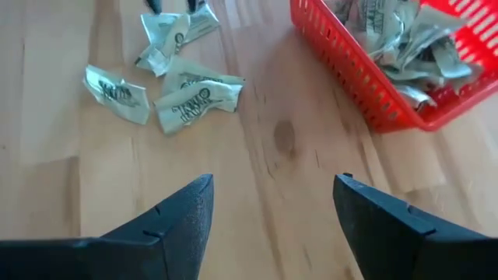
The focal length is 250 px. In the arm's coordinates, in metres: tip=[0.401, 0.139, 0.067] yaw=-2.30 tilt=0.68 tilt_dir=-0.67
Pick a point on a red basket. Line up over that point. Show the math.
Red basket: pixel (350, 71)
Going straight down, the gripper lands at: (271, 199)
Offset right in the picture ≈ 0.056 m
Offset up in the picture ≈ 0.085 m
Picture right, in the arm's axes = (cos(yaw), sin(yaw)) = (cos(-2.30), sin(-2.30)) = (-0.666, -0.746)
Picture up, in the arm's axes = (-sin(yaw), cos(yaw)) = (0.746, -0.666)
Move = offset right × picture right + offset up × picture up = 0.056 × (-0.666, -0.746) + 0.085 × (0.746, -0.666) = (0.026, -0.098) m
Goal = tip + move = (0.401, 0.139) + (0.026, -0.098) = (0.427, 0.041) m
Distance to move = √(0.026² + (-0.098)²) = 0.101 m
Lined up before the move (within 0.02 m)? 0.101 ≥ 0.02, so no
